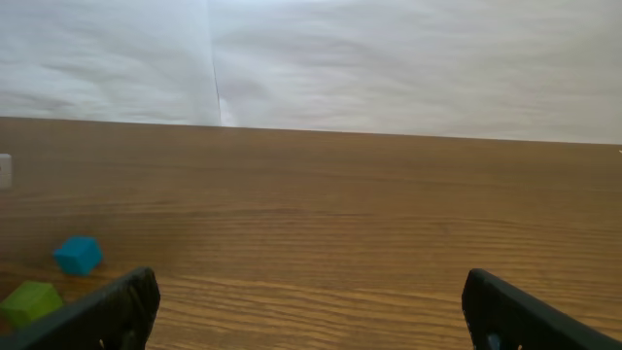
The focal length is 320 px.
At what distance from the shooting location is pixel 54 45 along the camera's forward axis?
1.957ft

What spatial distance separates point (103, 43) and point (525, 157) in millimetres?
790

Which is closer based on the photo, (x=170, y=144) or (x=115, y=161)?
(x=115, y=161)

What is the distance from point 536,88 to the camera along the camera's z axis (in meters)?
0.553

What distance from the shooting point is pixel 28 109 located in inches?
26.50

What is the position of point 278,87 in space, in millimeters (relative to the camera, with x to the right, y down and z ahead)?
(-58, -170, 598)

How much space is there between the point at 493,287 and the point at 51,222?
475 mm

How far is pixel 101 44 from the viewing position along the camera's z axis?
0.587m

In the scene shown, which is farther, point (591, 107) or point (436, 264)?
point (591, 107)

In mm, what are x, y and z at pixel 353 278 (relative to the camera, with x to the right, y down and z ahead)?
(44, 100, 319)

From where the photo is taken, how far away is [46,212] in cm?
40.3

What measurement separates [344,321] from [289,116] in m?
0.431

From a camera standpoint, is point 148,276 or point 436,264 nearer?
point 148,276

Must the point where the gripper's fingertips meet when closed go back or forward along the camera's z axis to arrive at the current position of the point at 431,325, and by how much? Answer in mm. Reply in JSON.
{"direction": "forward", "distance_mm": 177}

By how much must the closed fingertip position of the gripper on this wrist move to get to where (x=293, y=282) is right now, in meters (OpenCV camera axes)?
(-0.016, 0.072, 0.215)

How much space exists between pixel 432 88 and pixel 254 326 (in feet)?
1.621

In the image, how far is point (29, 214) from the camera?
15.71 inches

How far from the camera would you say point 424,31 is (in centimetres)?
52.3

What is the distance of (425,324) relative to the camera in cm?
27.7

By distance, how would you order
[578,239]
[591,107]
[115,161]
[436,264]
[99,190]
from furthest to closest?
1. [591,107]
2. [115,161]
3. [99,190]
4. [578,239]
5. [436,264]

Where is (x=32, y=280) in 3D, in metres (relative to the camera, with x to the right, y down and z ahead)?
(-0.272, 0.100, 0.311)

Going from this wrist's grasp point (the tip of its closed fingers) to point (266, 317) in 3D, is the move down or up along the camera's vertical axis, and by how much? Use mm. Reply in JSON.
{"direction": "down", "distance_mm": 92}

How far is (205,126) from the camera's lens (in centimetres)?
65.0

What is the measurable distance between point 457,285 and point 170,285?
0.282 meters

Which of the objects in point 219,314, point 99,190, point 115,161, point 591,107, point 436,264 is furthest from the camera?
point 591,107

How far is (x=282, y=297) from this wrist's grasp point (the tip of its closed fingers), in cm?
21.7

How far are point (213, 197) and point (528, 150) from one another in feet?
1.818
